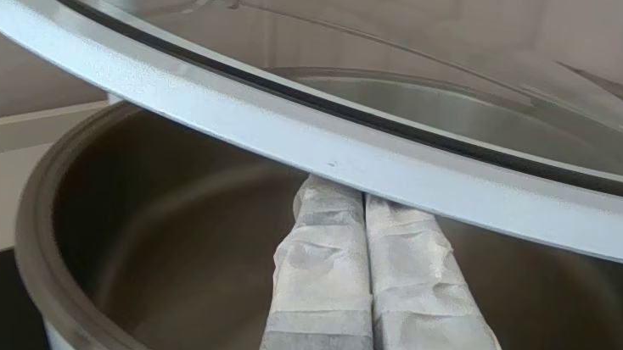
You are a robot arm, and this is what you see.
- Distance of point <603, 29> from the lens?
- 37.4 cm.
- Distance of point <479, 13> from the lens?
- 45.5 cm.
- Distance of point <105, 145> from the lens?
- 31.0 cm.
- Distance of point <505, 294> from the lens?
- 32.7 cm.
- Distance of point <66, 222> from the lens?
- 25.4 cm.
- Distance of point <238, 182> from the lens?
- 40.8 cm.
